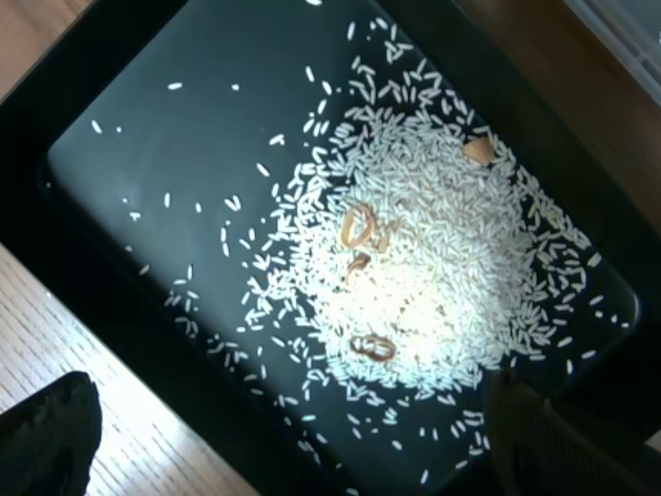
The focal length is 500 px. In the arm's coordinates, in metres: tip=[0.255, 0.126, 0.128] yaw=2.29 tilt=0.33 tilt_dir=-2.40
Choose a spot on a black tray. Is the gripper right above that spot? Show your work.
Black tray: pixel (49, 175)
Where the gripper would land: (288, 258)
Offset right in the image ≈ -0.110 m
Offset up in the image ≈ 0.037 m
Image right, in the arm's axes = (cos(yaw), sin(yaw)) = (cos(2.29), sin(2.29)) = (-0.659, 0.752)
Image up, in the arm's axes = (-sin(yaw), cos(yaw)) = (-0.752, -0.659)
Move = offset right × image right + offset up × image up = -0.110 × (-0.659, 0.752) + 0.037 × (-0.752, -0.659) = (0.045, -0.107) m
New position = tip + move = (0.255, 0.126) + (0.045, -0.107) = (0.300, 0.019) m
Distance to move = √(0.045² + (-0.107)²) = 0.116 m
Lined up (within 0.02 m)? 0.116 ≥ 0.02, so no
